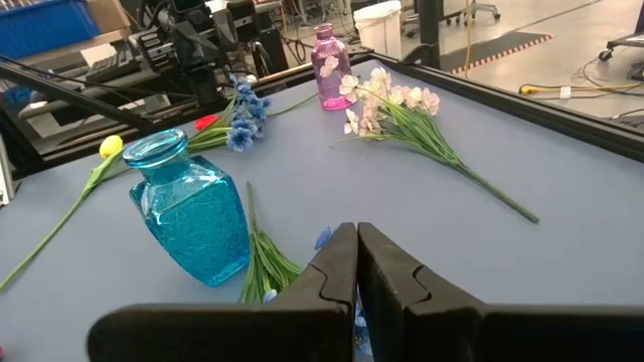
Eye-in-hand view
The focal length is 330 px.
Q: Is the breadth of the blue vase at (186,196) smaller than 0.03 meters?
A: No.
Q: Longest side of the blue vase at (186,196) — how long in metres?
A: About 0.139 meters.
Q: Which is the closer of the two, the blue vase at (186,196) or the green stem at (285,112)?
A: The blue vase.
